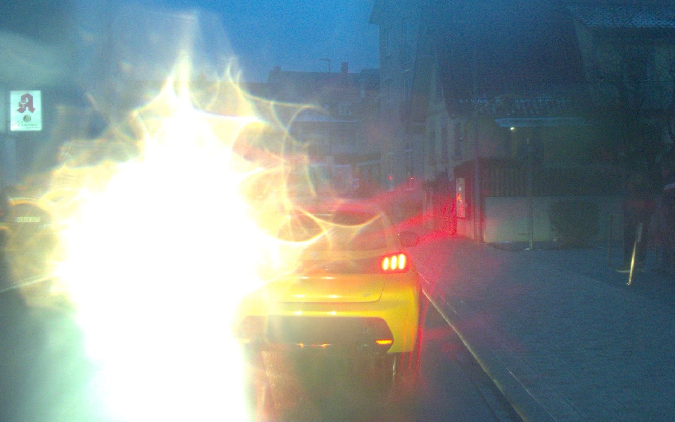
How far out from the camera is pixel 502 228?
1202 inches

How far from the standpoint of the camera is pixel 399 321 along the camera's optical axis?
879 centimetres

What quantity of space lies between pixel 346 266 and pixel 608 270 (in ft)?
36.7

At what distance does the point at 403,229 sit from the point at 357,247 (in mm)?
659

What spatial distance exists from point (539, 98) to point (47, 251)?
22652 mm

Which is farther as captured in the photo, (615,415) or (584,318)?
(584,318)

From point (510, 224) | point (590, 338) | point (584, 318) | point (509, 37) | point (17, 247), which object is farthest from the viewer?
point (509, 37)

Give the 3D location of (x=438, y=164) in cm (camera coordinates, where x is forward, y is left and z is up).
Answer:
(4861, -416, 170)

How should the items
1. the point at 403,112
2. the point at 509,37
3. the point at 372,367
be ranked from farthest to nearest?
the point at 403,112 > the point at 509,37 > the point at 372,367

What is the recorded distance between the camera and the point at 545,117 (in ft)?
136

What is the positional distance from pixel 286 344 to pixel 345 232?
0.94 metres

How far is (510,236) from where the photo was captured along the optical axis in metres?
30.6

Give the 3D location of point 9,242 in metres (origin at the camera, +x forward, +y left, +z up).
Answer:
(24.59, 6.65, -0.73)

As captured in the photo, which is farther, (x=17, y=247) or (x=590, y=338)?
(x=17, y=247)

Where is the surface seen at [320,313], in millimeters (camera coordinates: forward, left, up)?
(8789, 108, -775)

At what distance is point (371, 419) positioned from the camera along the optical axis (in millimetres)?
8599

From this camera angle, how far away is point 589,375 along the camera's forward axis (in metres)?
9.46

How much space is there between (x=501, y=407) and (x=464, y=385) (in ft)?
2.32

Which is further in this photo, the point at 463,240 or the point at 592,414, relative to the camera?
the point at 463,240

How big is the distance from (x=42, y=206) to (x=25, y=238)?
73cm

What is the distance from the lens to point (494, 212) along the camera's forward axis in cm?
3072

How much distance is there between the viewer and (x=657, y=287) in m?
16.4

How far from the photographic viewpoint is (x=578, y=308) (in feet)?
47.1
